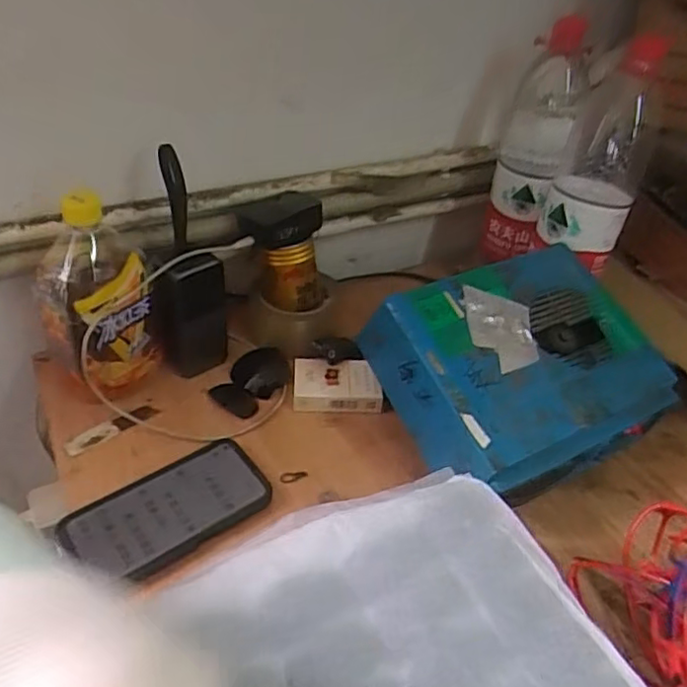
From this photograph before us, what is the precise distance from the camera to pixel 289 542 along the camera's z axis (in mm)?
386

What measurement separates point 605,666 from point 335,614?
14.9 centimetres

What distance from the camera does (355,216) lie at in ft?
2.53

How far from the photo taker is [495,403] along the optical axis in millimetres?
529

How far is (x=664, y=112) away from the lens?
673 mm

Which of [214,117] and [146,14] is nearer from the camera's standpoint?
[146,14]

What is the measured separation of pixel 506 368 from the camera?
55.0 cm

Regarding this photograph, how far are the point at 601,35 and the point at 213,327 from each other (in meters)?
0.59

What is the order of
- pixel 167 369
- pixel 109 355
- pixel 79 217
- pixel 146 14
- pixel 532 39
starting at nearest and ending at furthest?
pixel 146 14 → pixel 79 217 → pixel 109 355 → pixel 167 369 → pixel 532 39

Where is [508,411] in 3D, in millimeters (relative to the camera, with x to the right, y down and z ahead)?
(136, 56, 525)

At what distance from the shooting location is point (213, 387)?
0.66m

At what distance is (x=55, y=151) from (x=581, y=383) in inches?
23.16

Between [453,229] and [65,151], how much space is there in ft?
1.63

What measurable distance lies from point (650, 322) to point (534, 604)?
51.7 cm

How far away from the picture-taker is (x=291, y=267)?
663 mm

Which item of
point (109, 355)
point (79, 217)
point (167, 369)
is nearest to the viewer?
point (79, 217)

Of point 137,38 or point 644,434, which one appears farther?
point 644,434

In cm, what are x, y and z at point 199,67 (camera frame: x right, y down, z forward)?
(-11.5, -22.1, 51.1)

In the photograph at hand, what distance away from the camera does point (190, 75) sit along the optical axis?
0.53 m

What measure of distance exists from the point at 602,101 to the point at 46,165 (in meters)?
0.61

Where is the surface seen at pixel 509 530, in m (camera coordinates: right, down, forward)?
(0.107, 0.120, 0.409)

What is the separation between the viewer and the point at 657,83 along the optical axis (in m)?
0.66

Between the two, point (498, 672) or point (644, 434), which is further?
point (644, 434)
